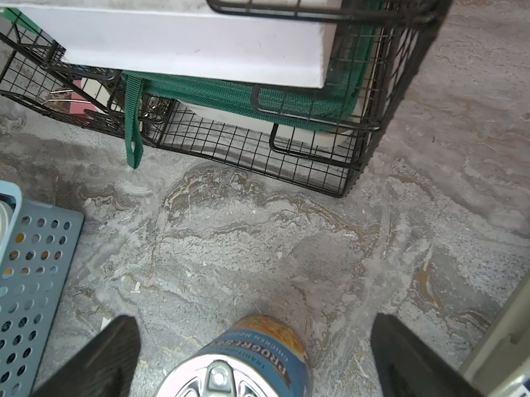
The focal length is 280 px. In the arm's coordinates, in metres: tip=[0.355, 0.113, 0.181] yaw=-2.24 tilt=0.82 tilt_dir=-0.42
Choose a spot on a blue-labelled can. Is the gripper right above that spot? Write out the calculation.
Blue-labelled can: at (244, 380)
Spot straight below the gripper: (305, 293)
Offset right in the picture ≈ -0.023 m
Offset up in the picture ≈ -0.034 m
Picture right, in the arm's axes = (cos(yaw), sin(yaw)) = (cos(-2.24), sin(-2.24)) = (-0.620, -0.784)
Picture up, in the arm's axes = (-sin(yaw), cos(yaw)) = (0.784, -0.620)
Move = offset right × picture right + offset up × picture up = -0.023 × (-0.620, -0.784) + (-0.034) × (0.784, -0.620) = (-0.012, 0.039) m
Target = tip + move = (0.355, 0.113) + (-0.012, 0.039) = (0.343, 0.152) m
Distance to move = √((-0.012)² + 0.039²) = 0.041 m
Lined up (within 0.02 m)? 0.041 ≥ 0.02, so no
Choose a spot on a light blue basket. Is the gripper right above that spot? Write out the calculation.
Light blue basket: at (10, 299)
Spot straight below the gripper: (305, 293)
Offset right in the picture ≈ -0.265 m
Offset up in the picture ≈ -0.008 m
Picture right, in the arm's axes = (cos(yaw), sin(yaw)) = (cos(-2.24), sin(-2.24)) = (-0.620, -0.784)
Picture up, in the arm's axes = (-sin(yaw), cos(yaw)) = (0.784, -0.620)
Move = offset right × picture right + offset up × picture up = -0.265 × (-0.620, -0.784) + (-0.008) × (0.784, -0.620) = (0.158, 0.213) m
Target = tip + move = (0.355, 0.113) + (0.158, 0.213) = (0.513, 0.326) m
Distance to move = √(0.158² + 0.213²) = 0.265 m
Lined up (within 0.02 m)? 0.265 ≥ 0.02, so no
